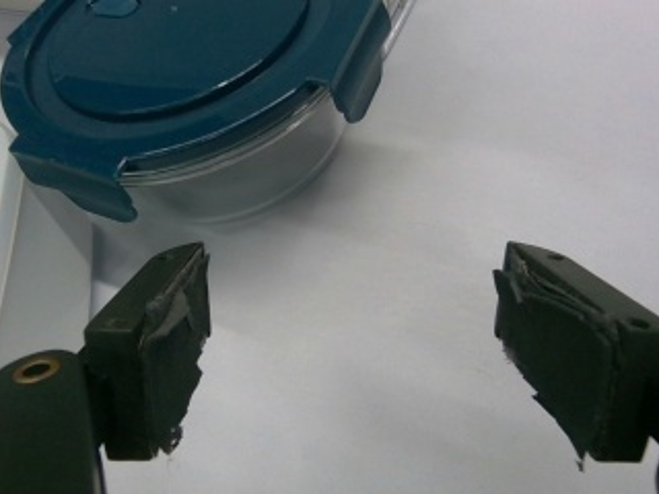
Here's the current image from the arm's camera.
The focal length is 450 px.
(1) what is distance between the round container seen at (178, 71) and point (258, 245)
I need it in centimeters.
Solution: 7.8 cm
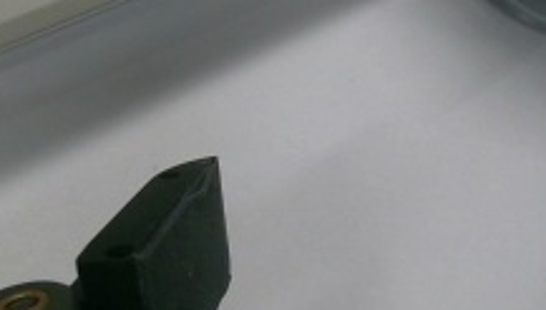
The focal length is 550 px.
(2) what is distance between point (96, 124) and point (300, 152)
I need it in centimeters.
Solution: 7.1 cm
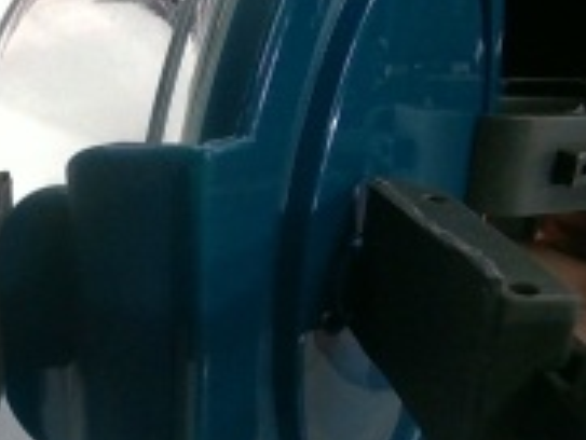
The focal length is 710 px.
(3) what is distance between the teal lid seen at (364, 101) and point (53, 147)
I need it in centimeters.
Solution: 5.7 cm
